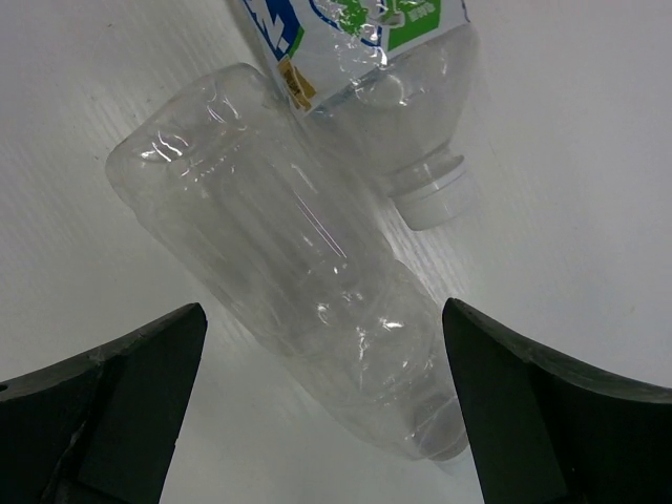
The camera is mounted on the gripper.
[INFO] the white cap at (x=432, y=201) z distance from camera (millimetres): 153
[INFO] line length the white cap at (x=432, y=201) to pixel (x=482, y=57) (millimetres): 81
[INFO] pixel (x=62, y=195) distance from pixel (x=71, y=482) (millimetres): 150
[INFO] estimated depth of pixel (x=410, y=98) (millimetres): 132
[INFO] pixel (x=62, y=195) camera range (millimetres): 186
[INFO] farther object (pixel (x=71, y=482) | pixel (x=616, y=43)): pixel (x=616, y=43)
